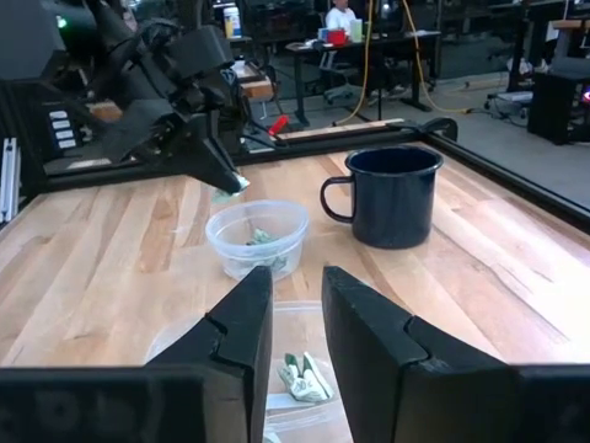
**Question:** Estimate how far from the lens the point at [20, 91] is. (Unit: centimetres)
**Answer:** 63.9 centimetres

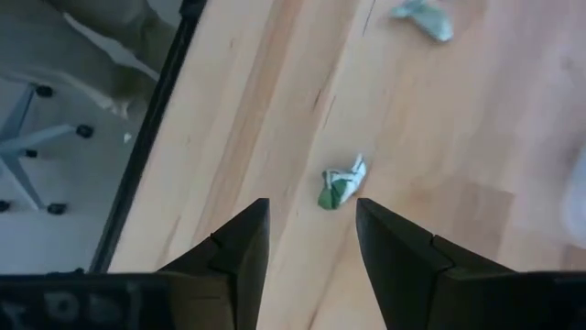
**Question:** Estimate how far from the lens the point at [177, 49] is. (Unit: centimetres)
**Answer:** 27.7 centimetres

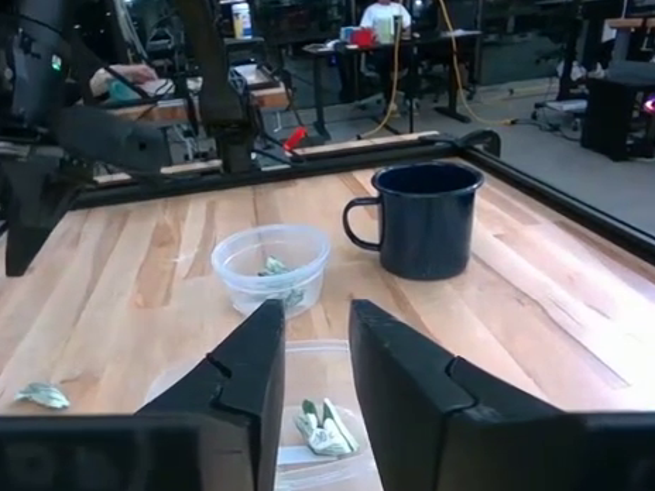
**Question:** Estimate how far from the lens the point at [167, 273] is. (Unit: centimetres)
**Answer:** 49.8 centimetres

